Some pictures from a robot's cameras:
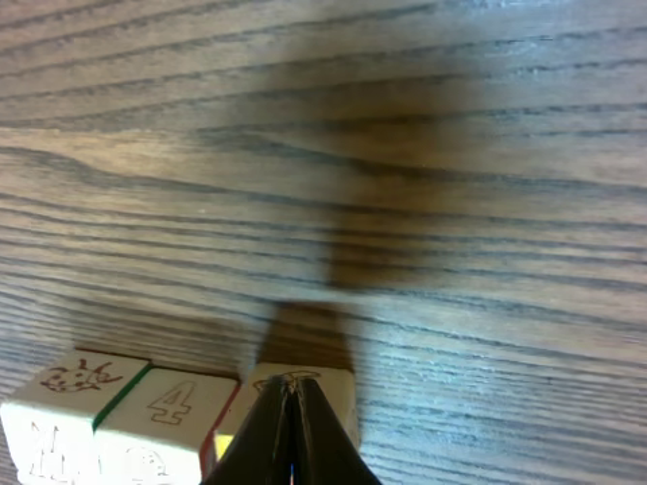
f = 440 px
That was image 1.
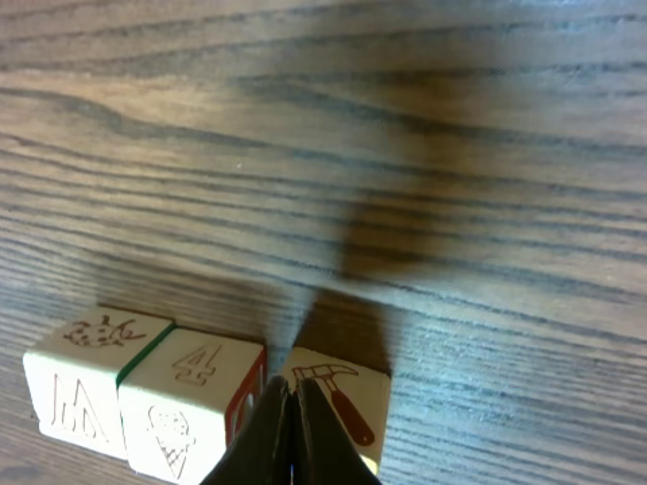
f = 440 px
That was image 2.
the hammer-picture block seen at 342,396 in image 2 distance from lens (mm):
109
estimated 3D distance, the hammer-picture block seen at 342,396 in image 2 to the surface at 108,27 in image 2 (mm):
110
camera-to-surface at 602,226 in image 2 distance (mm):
98
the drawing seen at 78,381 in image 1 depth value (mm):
123
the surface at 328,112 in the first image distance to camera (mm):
103
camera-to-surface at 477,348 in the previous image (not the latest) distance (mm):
115
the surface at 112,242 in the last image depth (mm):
129
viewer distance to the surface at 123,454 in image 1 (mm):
109
